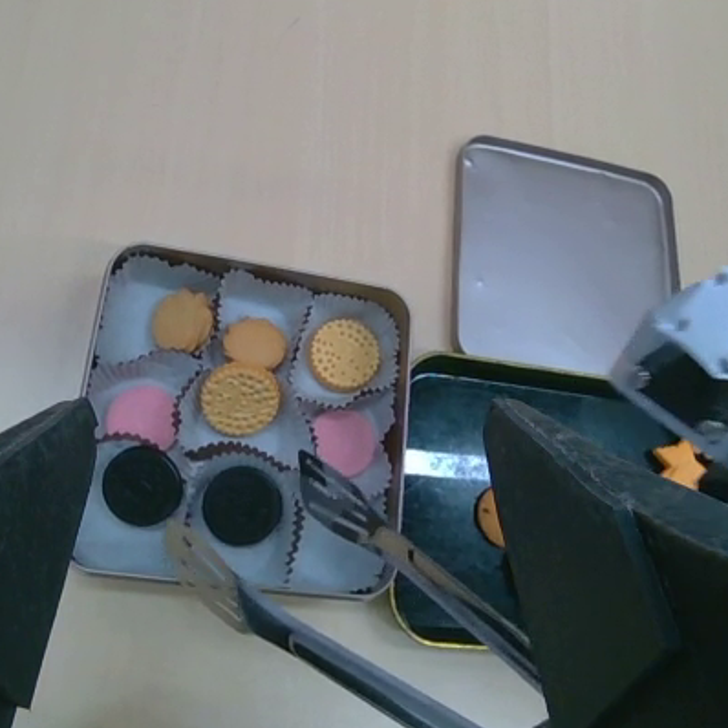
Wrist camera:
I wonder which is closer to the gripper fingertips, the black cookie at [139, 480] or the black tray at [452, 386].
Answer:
the black cookie
